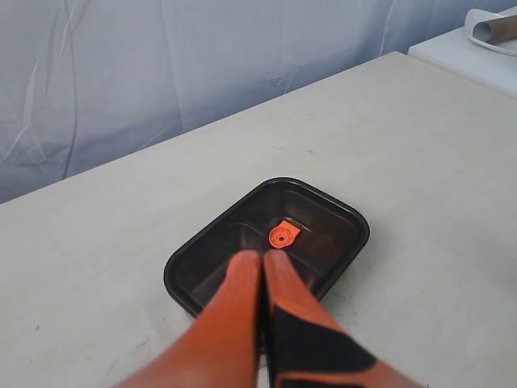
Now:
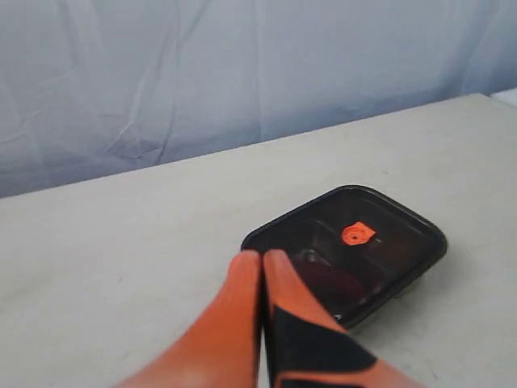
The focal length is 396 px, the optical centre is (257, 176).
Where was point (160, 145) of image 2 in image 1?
[66, 146]
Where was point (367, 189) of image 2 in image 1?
[292, 180]
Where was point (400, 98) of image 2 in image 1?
[321, 64]
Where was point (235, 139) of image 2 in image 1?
[153, 127]
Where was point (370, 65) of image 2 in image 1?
[287, 35]
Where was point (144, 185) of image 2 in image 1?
[52, 198]
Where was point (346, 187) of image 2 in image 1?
[271, 180]
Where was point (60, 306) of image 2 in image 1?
out of view
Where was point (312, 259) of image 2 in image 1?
hidden
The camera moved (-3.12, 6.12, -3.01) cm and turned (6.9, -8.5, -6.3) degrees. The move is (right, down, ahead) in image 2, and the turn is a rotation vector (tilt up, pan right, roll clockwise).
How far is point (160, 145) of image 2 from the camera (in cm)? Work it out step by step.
In image 1: (66, 146)
Lens distortion: small
Without the rotation = (66, 146) rotated by (-6.9, 8.5, 6.3) degrees = (136, 178)
Disparity in y = 178 - 145 = 33 px
Pixels from centre = 178 - 176 = 2 px
Depth = (focal length × move down - pixels from centre × move ahead) / disparity = (396 × 6.12 - 2 × (-3.01)) / 33 = (2423.52 - (-6.02)) / 33 = 2429.54 / 33 = 73.6 cm
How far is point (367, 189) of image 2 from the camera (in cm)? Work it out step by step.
In image 1: (292, 180)
Lens distortion: small
Without the rotation = (292, 180) rotated by (-6.9, 8.5, 6.3) degrees = (350, 236)
Disparity in y = 236 - 189 = 47 px
Pixels from centre = 236 - 176 = 60 px
Depth = (focal length × move down - pixels from centre × move ahead) / disparity = (396 × 6.12 - 60 × (-3.01)) / 47 = (2423.52 - (-180.6)) / 47 = 2604.12 / 47 = 55.4 cm
